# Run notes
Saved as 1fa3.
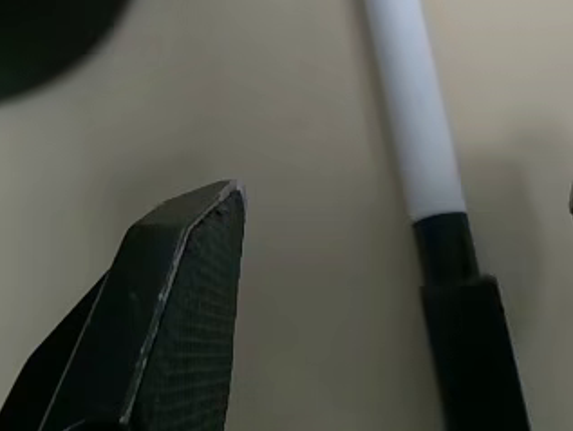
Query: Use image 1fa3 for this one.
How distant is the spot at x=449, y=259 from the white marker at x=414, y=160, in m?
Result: 0.017
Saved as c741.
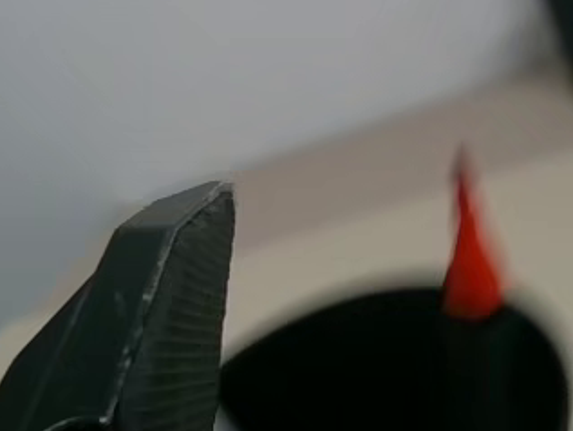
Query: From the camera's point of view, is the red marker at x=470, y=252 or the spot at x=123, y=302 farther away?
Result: red marker at x=470, y=252
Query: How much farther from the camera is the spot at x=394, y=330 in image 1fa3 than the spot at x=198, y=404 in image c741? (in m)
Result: 0.025
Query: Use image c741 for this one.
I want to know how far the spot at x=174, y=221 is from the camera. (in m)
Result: 0.081
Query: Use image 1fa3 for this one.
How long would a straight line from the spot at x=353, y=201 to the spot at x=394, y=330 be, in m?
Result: 0.021
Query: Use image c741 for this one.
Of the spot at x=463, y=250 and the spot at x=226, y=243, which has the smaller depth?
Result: spot at x=226, y=243
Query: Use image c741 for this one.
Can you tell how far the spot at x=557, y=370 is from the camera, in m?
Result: 0.119
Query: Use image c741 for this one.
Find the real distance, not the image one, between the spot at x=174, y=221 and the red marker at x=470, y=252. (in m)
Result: 0.072
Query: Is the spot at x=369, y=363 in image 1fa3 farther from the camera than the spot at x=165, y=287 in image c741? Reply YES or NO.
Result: YES.
